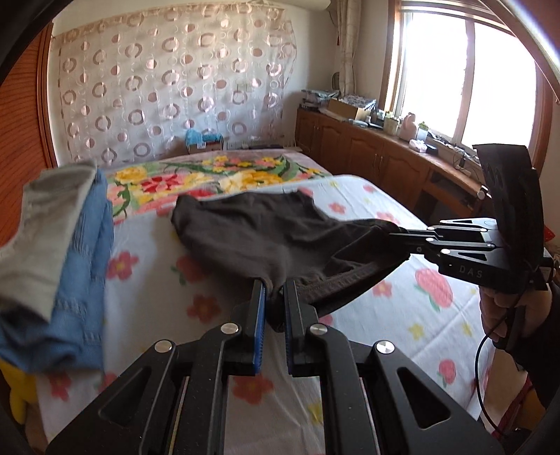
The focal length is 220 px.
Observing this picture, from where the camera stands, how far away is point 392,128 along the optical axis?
1.441 m

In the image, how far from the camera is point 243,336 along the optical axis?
74 millimetres

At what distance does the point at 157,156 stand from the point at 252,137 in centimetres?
96.7

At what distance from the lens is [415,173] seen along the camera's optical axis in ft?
3.727

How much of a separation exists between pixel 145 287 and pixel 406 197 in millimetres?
1509

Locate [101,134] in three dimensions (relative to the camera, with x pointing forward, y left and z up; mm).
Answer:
(1305, 1537, 907)

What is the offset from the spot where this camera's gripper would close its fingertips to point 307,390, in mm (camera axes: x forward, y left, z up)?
(28, -30, -104)

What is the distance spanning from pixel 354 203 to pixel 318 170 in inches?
35.26

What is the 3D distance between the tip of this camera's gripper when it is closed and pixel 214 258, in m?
0.109

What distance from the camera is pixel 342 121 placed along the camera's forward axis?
5.168 ft

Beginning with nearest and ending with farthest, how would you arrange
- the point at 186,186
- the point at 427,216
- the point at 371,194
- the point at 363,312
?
the point at 363,312 → the point at 371,194 → the point at 186,186 → the point at 427,216

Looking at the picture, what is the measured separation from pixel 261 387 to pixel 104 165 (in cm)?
221.5

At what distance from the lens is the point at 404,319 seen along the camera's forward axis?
218 millimetres

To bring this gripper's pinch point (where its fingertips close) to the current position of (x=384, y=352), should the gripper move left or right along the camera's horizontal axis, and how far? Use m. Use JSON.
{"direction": "right", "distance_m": 0.038}

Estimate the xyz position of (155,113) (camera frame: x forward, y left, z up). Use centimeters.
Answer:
(147.6, 104.3, 108.2)

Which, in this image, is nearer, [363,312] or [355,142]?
[363,312]

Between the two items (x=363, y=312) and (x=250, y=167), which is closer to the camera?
(x=363, y=312)

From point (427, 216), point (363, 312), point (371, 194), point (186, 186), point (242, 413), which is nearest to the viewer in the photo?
point (242, 413)

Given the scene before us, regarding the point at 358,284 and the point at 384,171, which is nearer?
the point at 358,284

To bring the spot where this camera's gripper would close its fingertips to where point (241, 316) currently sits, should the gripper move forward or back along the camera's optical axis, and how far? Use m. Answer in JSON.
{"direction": "back", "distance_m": 0.042}

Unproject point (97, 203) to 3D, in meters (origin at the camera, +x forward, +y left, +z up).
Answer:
(0.213, 0.234, 0.045)

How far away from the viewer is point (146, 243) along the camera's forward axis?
0.908 ft

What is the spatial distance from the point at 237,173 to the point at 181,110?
3.707ft

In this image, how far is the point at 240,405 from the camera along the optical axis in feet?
0.466

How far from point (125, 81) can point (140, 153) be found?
2.378 feet

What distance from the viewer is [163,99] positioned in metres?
1.426

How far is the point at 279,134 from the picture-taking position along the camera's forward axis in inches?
84.49
